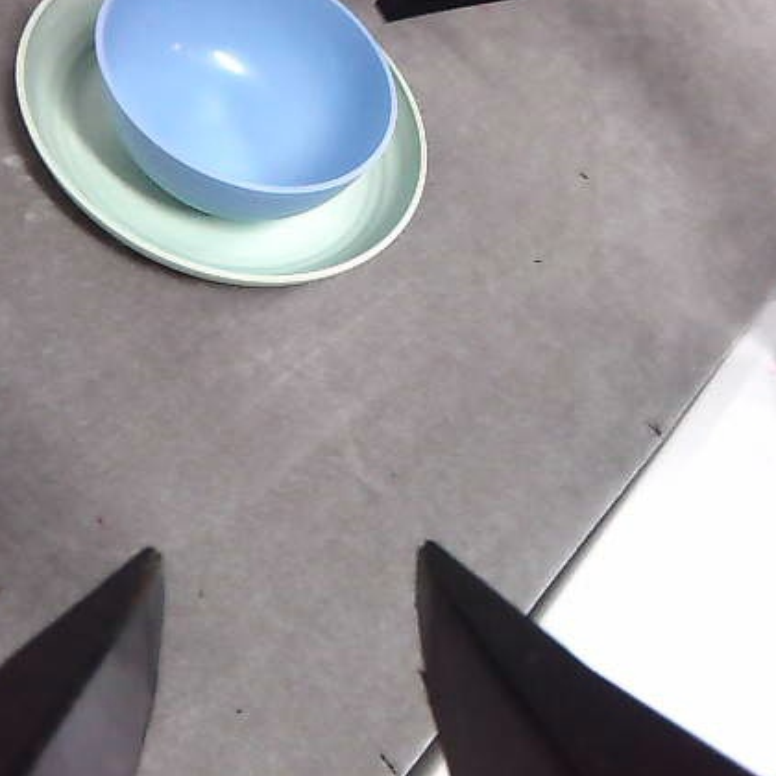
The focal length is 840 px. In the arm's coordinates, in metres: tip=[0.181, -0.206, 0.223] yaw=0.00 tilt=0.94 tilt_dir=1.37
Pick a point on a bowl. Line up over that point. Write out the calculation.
Bowl: pixel (242, 82)
Spot straight below the gripper: (141, 754)
Error right in the image ≈ 0.020 m
Error up in the image ≈ 0.316 m
Image right, in the arm's axes = (cos(yaw), sin(yaw)) = (cos(0.00), sin(0.00)) = (1.000, 0.000)
Image up, in the arm's axes = (-sin(yaw), cos(yaw)) = (0.000, 1.000)
Move = error right · image right + error up · image up = 0.020 · (1.000, 0.000) + 0.316 · (0.000, 1.000) = (0.020, 0.316) m
Goal = tip + move = (0.181, -0.206) + (0.020, 0.316) = (0.201, 0.110) m
Distance to move = √(0.020² + 0.316²) = 0.317 m
Lined up already (within 0.02 m)? 0.317 ≥ 0.02, so no
